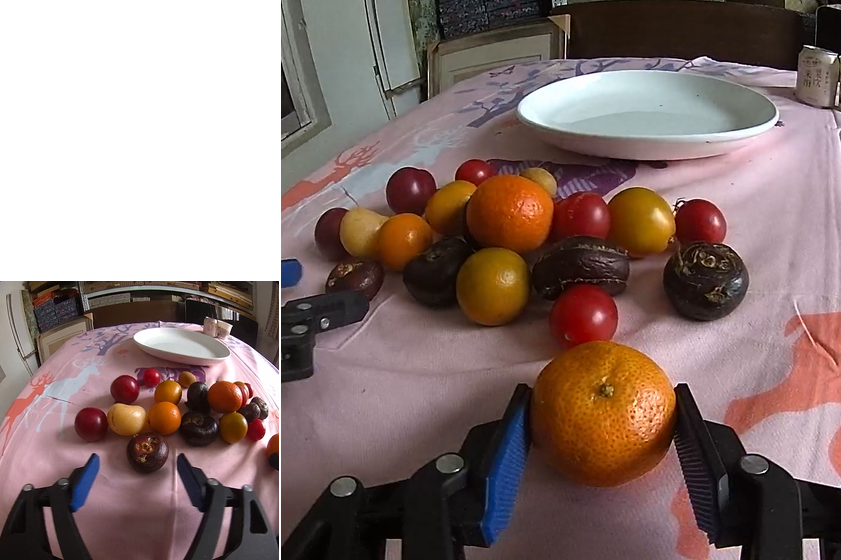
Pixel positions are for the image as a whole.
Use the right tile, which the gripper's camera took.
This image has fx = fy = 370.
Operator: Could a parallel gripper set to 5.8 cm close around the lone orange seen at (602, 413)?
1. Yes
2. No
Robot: 1
